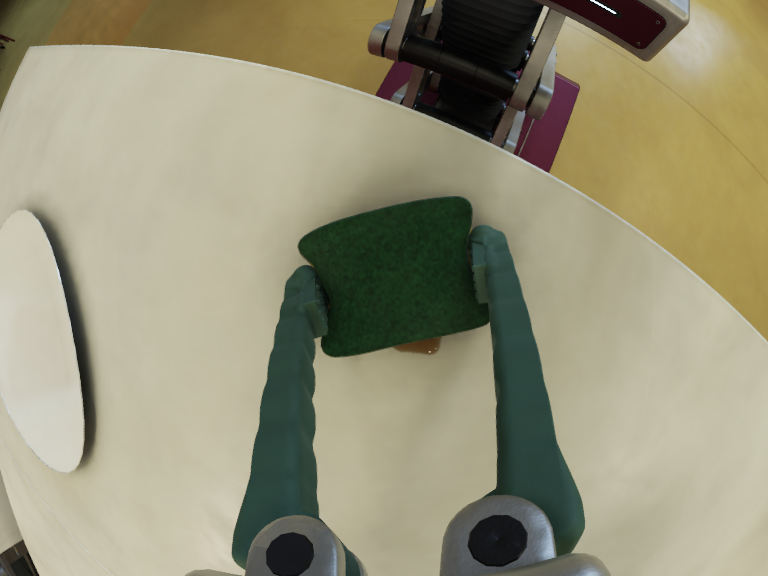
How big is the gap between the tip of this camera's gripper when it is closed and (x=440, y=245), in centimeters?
2.7

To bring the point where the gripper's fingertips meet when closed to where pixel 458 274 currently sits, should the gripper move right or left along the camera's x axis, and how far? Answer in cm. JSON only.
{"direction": "right", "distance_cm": 2.9}

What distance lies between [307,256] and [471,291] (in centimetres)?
8.1

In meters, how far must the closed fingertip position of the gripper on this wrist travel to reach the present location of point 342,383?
0.079

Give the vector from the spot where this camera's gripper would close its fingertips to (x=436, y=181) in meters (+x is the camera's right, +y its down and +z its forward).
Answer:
(0.024, -0.050, 0.014)

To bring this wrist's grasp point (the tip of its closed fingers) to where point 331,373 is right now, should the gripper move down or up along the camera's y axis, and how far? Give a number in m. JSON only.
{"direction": "down", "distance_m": 0.062}

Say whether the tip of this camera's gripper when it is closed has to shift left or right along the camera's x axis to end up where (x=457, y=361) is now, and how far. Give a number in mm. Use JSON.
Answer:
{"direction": "right", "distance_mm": 36}

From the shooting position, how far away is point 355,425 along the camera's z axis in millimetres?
200

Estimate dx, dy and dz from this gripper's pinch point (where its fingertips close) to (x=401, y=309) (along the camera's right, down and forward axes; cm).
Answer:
(0.2, 2.0, -1.2)

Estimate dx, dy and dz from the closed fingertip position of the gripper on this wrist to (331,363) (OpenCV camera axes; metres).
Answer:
(-0.037, 0.055, 0.027)

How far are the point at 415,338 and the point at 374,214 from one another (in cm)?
6.2

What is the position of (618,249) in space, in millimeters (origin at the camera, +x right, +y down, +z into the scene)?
(143, -23, 174)

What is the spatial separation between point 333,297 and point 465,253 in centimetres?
6.7

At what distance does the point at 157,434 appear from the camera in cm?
22.4

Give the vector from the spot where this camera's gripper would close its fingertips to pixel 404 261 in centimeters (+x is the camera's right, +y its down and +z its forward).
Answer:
(0.3, -0.2, -1.4)

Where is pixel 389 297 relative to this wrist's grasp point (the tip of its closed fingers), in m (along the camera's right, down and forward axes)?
(-0.003, 0.015, -0.012)

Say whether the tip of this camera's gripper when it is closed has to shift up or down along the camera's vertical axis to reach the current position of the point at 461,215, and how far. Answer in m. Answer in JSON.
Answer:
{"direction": "up", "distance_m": 0.024}

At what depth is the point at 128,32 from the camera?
1196 mm

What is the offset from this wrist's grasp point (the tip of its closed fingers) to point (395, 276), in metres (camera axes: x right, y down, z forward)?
(-0.001, 0.005, -0.013)

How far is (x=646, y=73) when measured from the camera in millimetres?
901
